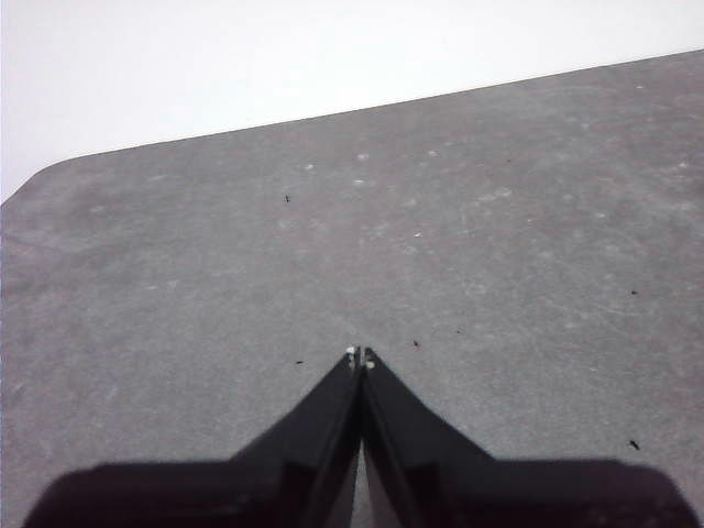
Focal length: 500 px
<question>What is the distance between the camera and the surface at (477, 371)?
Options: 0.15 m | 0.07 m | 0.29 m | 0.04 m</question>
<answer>0.29 m</answer>
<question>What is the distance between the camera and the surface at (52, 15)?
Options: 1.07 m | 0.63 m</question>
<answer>0.63 m</answer>
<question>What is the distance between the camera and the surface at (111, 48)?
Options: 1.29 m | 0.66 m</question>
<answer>0.66 m</answer>
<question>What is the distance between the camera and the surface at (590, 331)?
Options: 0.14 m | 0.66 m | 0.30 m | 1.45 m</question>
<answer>0.30 m</answer>
